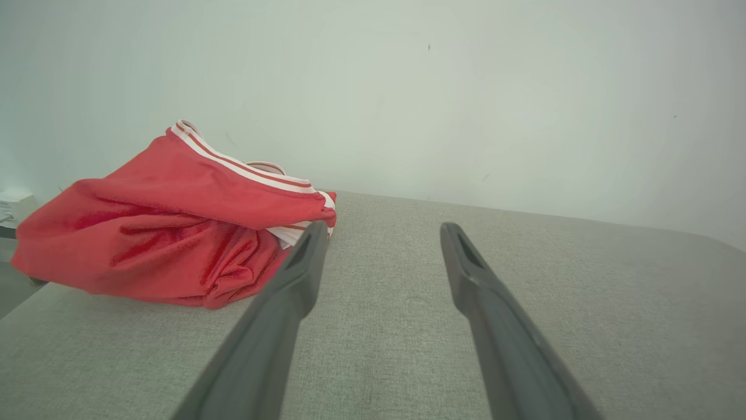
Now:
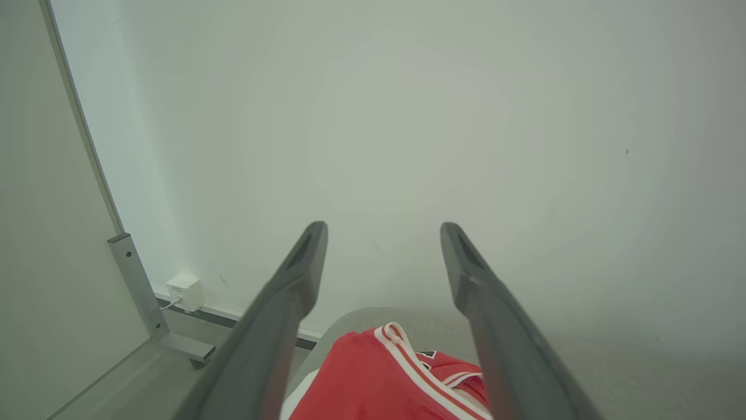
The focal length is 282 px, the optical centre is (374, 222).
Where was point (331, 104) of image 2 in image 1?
out of view
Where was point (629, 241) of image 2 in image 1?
[439, 122]
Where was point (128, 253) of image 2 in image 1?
out of view
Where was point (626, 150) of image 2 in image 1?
[433, 43]
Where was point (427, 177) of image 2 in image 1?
[278, 60]
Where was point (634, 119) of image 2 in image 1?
[438, 15]
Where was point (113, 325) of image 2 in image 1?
out of view
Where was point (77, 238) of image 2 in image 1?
out of view
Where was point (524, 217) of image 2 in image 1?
[362, 101]
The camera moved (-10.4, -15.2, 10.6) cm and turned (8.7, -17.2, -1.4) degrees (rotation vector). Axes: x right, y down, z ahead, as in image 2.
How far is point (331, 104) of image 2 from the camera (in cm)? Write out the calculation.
Same point in image 1: out of view, so can't triangulate
Depth: about 53.1 cm
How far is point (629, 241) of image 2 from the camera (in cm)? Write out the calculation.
Same point in image 1: (439, 122)
Lens distortion: too large to triangulate
Depth: about 45.6 cm
